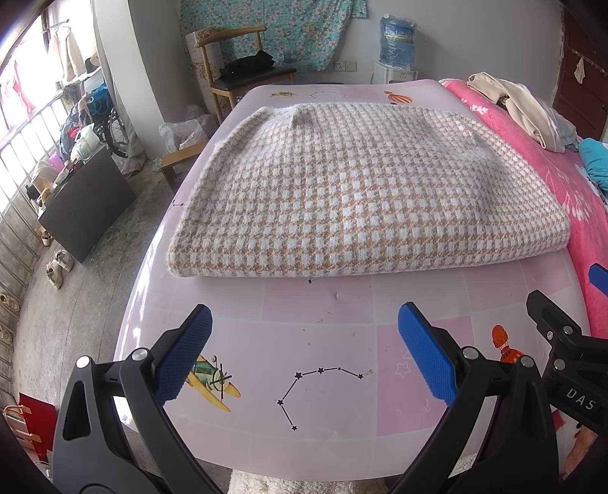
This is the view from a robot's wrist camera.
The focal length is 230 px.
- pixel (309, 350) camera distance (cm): 17.4
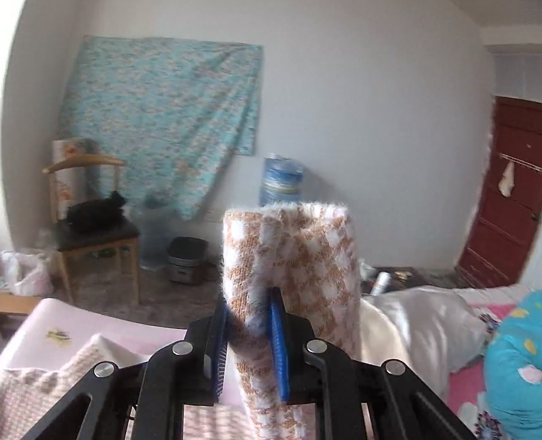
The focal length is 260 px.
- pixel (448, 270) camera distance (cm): 233.8
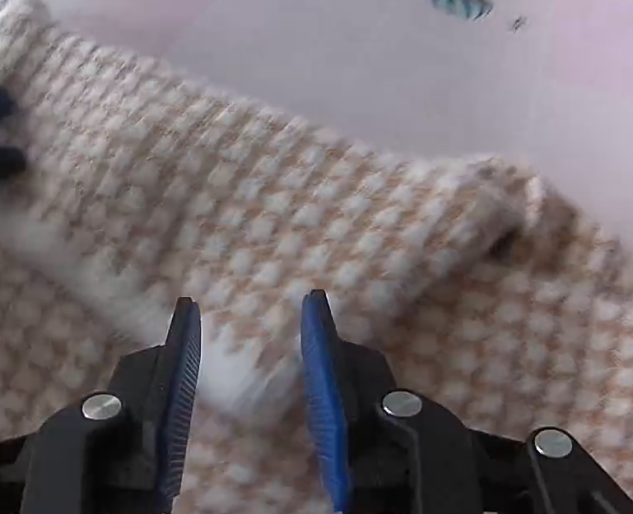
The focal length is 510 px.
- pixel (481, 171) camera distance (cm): 17.9
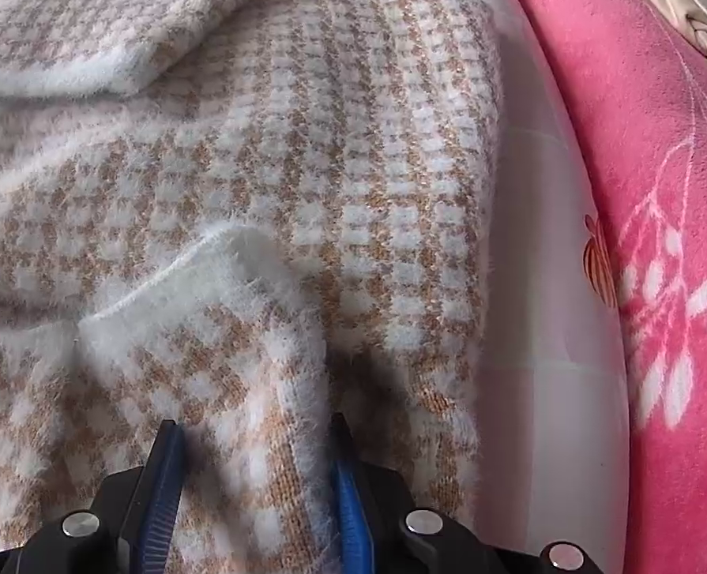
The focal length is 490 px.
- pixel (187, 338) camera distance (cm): 11.0
